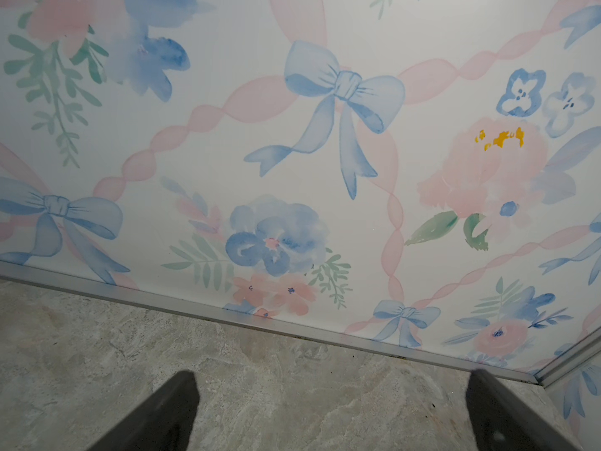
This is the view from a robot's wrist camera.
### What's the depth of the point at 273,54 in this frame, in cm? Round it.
about 30 cm

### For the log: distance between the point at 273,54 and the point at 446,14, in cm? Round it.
about 19 cm

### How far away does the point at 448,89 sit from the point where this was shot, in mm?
about 322 mm

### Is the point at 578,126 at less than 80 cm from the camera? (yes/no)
yes

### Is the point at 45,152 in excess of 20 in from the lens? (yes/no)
no

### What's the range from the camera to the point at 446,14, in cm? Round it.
about 28 cm

